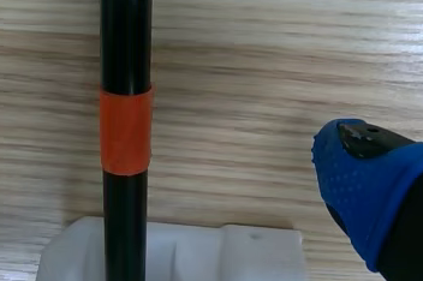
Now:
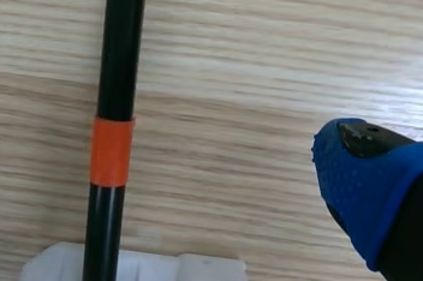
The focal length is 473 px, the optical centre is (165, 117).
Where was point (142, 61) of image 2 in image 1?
[158, 7]
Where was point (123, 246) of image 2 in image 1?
[156, 220]
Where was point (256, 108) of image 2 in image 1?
[315, 53]
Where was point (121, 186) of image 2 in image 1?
[142, 172]
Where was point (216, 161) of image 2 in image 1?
[264, 120]
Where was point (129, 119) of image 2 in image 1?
[144, 90]
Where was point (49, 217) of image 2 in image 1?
[68, 191]
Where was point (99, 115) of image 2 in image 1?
[105, 90]
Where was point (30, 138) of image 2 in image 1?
[33, 105]
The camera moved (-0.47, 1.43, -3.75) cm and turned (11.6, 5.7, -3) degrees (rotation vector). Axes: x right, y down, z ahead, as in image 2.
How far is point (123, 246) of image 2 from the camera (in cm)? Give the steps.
Same point in image 1: (156, 220)
Lens distortion: small
Corrected for the turn = (156, 220) rotated by (-11.6, -5.7, 3) degrees = (98, 326)
Shift in y = 326 − 246 = 80 px
Pixels from centre = 326 − 117 = 209 px
Depth = (focal length × move down − pixels from centre × move ahead) / shift = (473 × 1.43 − 209 × (-3.75)) / 80 = (676.39 − (-783.75)) / 80 = 1460.14 / 80 = 18.3 cm
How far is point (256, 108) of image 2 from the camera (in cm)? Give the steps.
Same point in image 1: (315, 53)
Lens distortion: small
Corrected for the turn = (315, 53) rotated by (-11.6, -5.7, 3) degrees = (264, 156)
Shift in y = 156 − 108 = 48 px
Pixels from centre = 156 − 117 = 39 px
Depth = (focal length × move down − pixels from centre × move ahead) / shift = (473 × 1.43 − 39 × (-3.75)) / 48 = (676.39 − (-146.25)) / 48 = 822.64 / 48 = 17.1 cm
